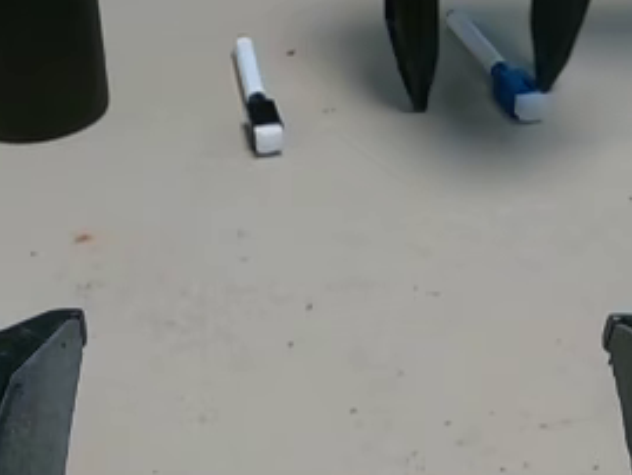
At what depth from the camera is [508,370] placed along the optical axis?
0.821ft

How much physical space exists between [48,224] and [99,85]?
0.286 feet

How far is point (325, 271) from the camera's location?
0.958 feet

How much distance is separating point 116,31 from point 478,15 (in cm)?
18.3

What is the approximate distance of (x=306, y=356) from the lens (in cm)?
25.9

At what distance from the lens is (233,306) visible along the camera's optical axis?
0.917ft

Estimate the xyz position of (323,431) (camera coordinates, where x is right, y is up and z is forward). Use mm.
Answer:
(2, -49, 234)

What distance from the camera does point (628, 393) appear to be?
4.53 inches

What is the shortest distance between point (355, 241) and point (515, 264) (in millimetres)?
51

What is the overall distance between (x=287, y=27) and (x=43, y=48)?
14.6 centimetres

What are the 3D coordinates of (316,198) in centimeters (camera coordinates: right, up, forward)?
(0.0, 1.4, 32.8)

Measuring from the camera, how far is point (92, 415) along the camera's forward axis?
24.3cm

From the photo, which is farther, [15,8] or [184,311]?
[15,8]

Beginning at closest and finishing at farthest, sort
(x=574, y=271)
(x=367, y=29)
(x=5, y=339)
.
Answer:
(x=5, y=339) → (x=574, y=271) → (x=367, y=29)

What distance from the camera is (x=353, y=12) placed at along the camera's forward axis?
1.557 ft

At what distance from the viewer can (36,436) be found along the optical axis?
0.100 m

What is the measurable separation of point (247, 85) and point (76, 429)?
0.638 feet

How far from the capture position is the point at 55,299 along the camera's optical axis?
28.5cm

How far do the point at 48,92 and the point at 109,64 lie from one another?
3.16 inches

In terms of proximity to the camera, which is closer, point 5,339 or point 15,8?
point 5,339

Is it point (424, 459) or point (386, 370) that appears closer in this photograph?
point (424, 459)

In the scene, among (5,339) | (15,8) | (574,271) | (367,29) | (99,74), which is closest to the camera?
(5,339)

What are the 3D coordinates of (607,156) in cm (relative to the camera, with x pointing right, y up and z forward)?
(10.5, 3.0, 34.0)
